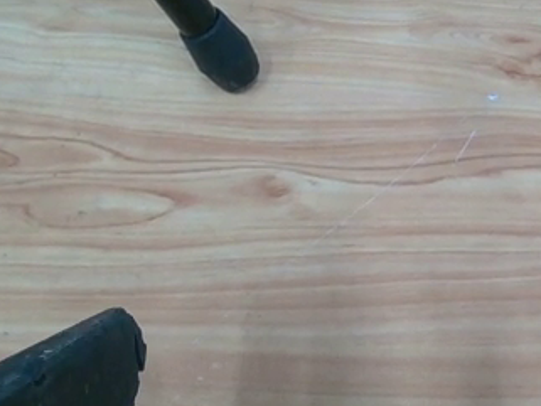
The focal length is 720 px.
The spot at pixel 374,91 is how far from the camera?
About 0.248 metres
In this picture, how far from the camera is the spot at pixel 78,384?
About 0.125 metres
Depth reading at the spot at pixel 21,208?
About 0.232 metres
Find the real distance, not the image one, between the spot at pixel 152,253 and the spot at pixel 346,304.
About 0.060 metres
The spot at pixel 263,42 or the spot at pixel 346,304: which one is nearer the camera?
The spot at pixel 346,304
